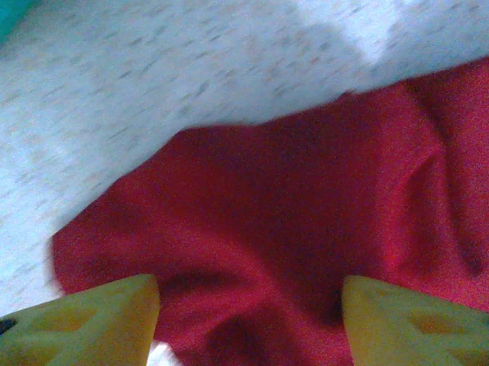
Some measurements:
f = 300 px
Where would you grab the teal perforated plastic basket seen at column 12, row 13, its left or right side, to pull it out toward the nearest side edge of the image? left
If the robot was trying to centre the teal perforated plastic basket seen at column 12, row 13, did its aim overshoot to the left? no
